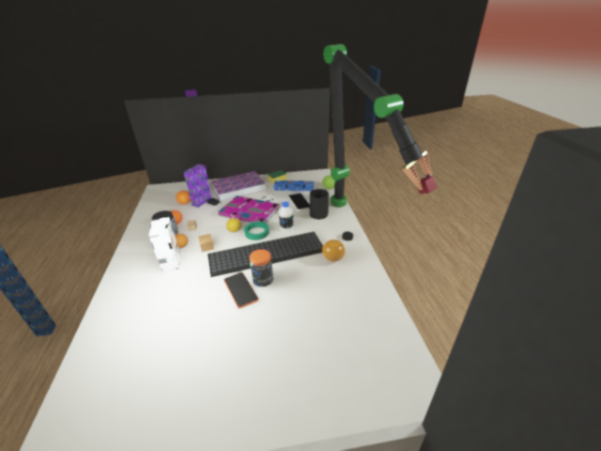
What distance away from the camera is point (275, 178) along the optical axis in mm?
1715

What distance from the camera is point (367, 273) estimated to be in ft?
3.786

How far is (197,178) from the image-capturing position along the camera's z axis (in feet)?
4.895

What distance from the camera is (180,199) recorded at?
1532 millimetres

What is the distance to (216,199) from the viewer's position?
5.141ft

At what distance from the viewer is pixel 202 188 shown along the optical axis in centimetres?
153.5

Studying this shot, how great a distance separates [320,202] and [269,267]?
440 mm

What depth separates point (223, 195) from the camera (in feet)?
5.218

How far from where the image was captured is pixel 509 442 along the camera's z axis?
1.141ft

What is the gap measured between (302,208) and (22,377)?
166.7 centimetres

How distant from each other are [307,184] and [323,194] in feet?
0.665

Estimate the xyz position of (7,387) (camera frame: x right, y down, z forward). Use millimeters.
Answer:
(-1452, 801, 1621)

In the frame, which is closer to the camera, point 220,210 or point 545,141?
point 545,141

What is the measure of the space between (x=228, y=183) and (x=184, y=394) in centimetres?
106.3

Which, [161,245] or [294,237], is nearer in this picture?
[161,245]

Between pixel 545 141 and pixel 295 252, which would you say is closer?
pixel 545 141

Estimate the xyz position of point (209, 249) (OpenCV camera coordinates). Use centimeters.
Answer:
(-35.2, 9.3, 127.5)
